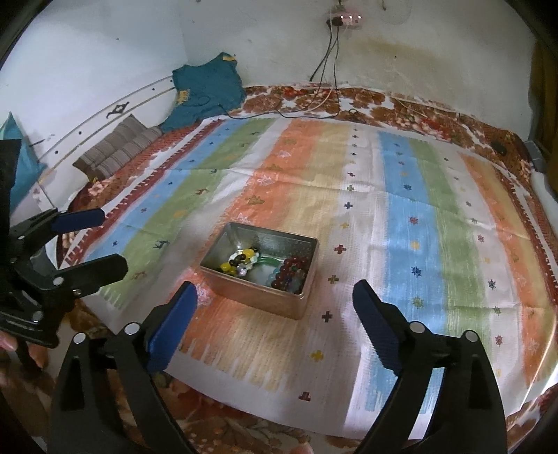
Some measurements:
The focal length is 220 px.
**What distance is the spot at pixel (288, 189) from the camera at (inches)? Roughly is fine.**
18

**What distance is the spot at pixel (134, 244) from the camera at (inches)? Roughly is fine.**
15

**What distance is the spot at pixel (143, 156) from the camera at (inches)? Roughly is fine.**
27

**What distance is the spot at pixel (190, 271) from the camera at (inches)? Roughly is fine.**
13

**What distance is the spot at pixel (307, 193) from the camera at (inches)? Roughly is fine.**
17

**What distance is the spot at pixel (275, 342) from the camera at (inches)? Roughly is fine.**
10

